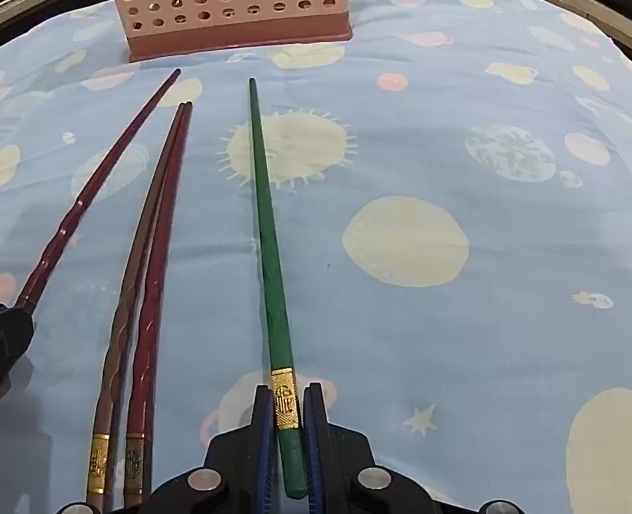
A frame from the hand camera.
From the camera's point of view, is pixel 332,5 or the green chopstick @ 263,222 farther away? Pixel 332,5.
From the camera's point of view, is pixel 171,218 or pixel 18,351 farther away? Pixel 171,218.
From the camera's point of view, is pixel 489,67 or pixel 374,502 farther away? Pixel 489,67.
